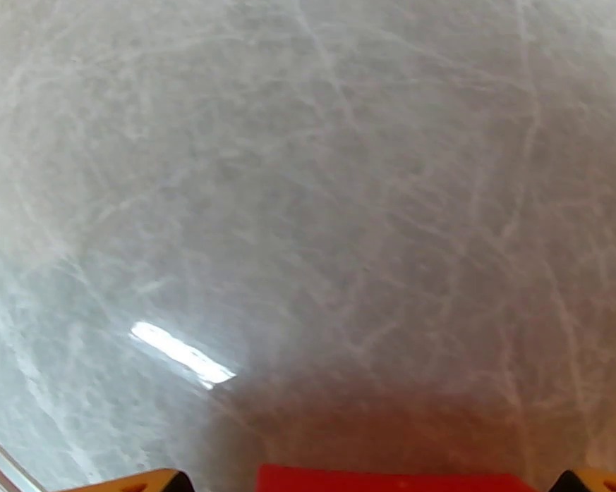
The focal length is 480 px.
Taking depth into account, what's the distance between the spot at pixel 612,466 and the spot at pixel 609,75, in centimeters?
Roughly 11.2 centimeters.
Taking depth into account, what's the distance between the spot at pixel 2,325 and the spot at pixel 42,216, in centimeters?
Roughly 4.2 centimeters.
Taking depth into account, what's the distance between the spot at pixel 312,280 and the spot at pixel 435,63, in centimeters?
Roughly 6.5 centimeters.
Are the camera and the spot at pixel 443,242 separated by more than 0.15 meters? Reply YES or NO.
NO.
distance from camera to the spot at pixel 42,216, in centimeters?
Roughly 13.3 centimeters.
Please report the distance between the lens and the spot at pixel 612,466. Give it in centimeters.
Roughly 10.0 centimeters.
